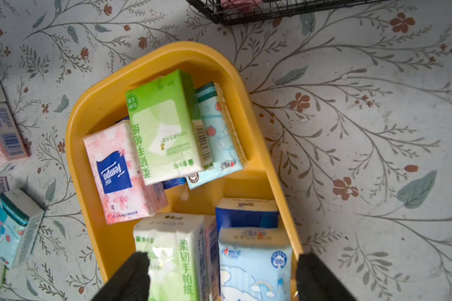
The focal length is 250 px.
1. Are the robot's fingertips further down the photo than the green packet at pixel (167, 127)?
Yes.
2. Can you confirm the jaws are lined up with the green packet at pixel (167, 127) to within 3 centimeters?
No.
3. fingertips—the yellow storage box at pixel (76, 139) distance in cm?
18.4
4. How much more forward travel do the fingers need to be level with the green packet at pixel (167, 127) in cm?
10.3
